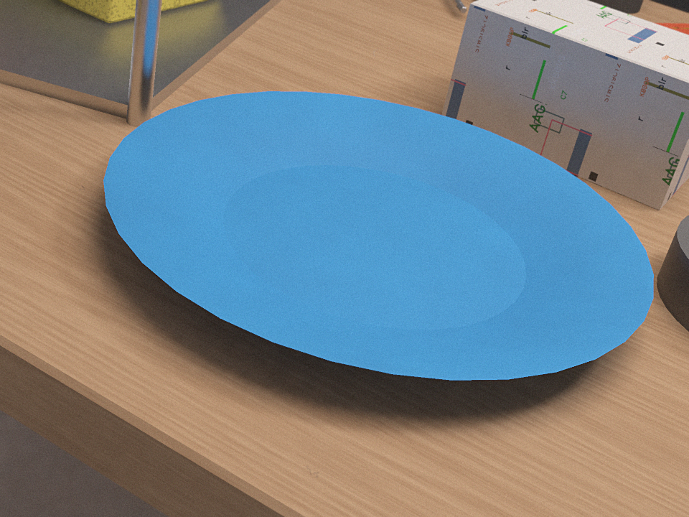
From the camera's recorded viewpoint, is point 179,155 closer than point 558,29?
Yes

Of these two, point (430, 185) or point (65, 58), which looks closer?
point (430, 185)

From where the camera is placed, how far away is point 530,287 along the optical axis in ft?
1.272

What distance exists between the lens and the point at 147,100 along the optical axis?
0.448m

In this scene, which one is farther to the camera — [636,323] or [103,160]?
[103,160]

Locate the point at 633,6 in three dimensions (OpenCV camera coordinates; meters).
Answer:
(0.226, -0.197, 0.782)

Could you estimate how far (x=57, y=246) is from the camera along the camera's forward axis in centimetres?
35.9

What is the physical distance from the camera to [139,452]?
11.60 inches

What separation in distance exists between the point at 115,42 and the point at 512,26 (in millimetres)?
202

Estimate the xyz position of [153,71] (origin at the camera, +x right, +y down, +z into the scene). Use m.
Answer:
(-0.085, -0.083, 0.442)

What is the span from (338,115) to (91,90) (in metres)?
0.114

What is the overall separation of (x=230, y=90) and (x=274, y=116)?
0.062 metres

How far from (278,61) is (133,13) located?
83 millimetres

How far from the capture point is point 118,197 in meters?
0.360

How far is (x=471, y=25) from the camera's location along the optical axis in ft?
1.636

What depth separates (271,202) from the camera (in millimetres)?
408

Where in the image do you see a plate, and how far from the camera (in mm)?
[379, 235], 402 mm

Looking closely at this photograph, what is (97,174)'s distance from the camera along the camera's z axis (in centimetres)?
41.0
